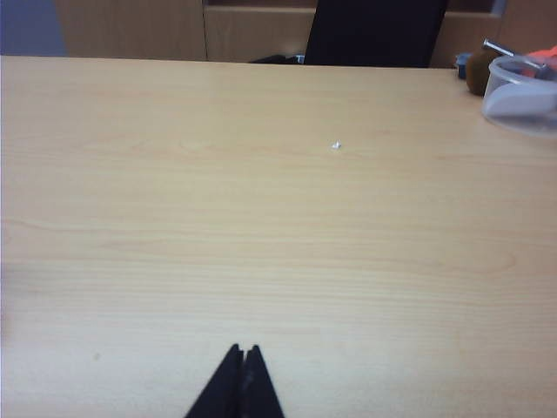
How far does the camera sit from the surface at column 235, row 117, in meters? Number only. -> 0.597
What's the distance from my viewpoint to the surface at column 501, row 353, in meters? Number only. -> 0.264
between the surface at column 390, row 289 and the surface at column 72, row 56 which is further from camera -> surface at column 72, row 56
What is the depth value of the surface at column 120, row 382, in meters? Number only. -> 0.239
